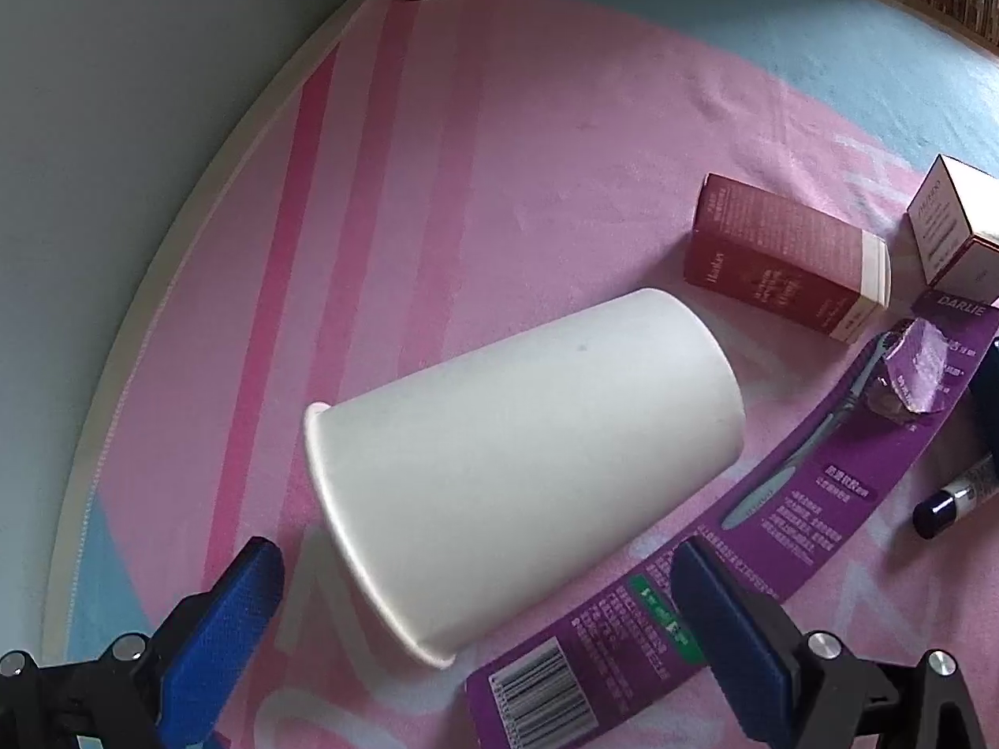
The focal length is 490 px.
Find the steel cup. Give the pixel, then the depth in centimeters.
not visible

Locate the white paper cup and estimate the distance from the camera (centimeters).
x=523, y=467, 9 centimetres

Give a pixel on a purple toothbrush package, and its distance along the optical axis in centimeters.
x=735, y=538, 12 centimetres

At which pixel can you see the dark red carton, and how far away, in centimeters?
x=782, y=262, 12 centimetres

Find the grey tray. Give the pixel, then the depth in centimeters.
not in frame

